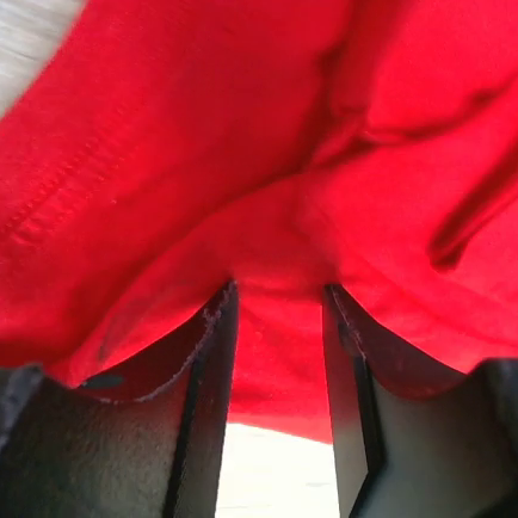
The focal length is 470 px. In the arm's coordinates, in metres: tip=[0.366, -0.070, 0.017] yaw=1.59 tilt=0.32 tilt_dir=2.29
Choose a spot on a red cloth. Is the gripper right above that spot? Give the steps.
Red cloth: pixel (423, 127)
Where the gripper would land: (281, 291)
Error right in the picture: about 0.038 m
Error up in the picture: about 0.053 m
Picture right, in the arm's axes = (cos(yaw), sin(yaw)) = (cos(1.59), sin(1.59)) = (-0.019, 1.000)
Picture up, in the arm's axes = (-sin(yaw), cos(yaw)) = (-1.000, -0.019)
Move = error right * picture right + error up * picture up = 0.038 * (-0.019, 1.000) + 0.053 * (-1.000, -0.019) = (-0.054, 0.037) m
New position = tip + move = (0.366, -0.070) + (-0.054, 0.037) = (0.312, -0.033) m
Distance to move = sqrt((-0.054)^2 + 0.037^2) = 0.065 m
Lined up (within 0.02 m)? 0.065 >= 0.02, so no
